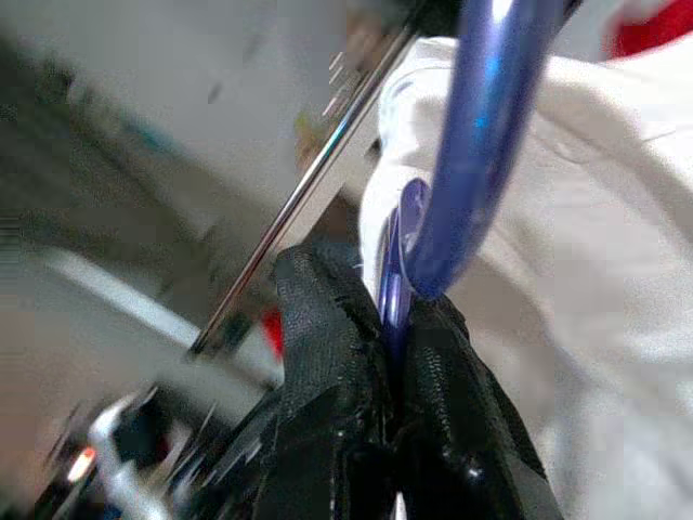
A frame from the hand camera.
Could you estimate how far the spot at pixel [322, 379] is from the camera? [mm] Leave out the unit.
Answer:
62
Could you estimate how far the spot at pixel [413, 431] is from the camera? [mm] Leave out the unit.
Answer:
61
Could you estimate how far the spot at pixel [420, 390] is from the camera? [mm] Leave out the unit.
Answer:
62
Could you estimate how far the spot at pixel [350, 297] is from the camera? [mm] Leave out the unit.
Answer:
74
Could you estimate how far the spot at pixel [315, 312] is from the camera? [mm] Leave out the unit.
Answer:
72
Could you estimate how far the spot at pixel [517, 55] is from the camera? [mm] Leave out the unit.
Answer:
54
how far away is the spot at pixel [420, 390] from the spot at pixel [322, 379]
[mm] Leave out the unit.
Answer:
14
